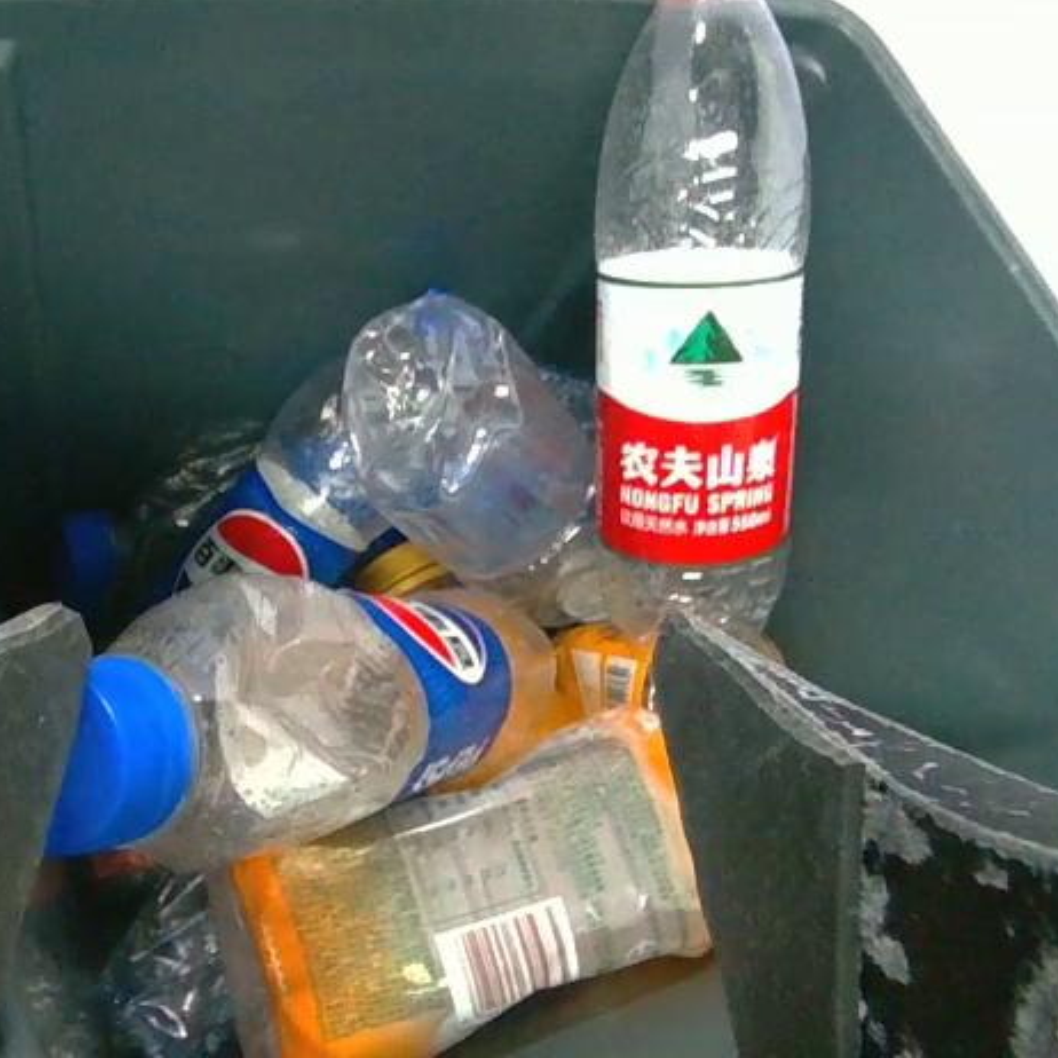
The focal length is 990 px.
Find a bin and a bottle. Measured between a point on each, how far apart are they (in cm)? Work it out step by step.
Bin: pixel (136, 163), depth: about 26.5 cm
Bottle: pixel (704, 166), depth: about 28.0 cm
Gap in the image plane: about 15.8 cm
Depth gap = 28.0 - 26.5 = 1.5 cm
Straight-line distance = sqrt(gap in the image plane^2 + depth gap^2) = sqrt(15.8^2 + 1.5^2) = 15.9 cm
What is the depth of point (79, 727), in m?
0.150
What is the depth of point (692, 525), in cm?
30.9
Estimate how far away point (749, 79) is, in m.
0.277
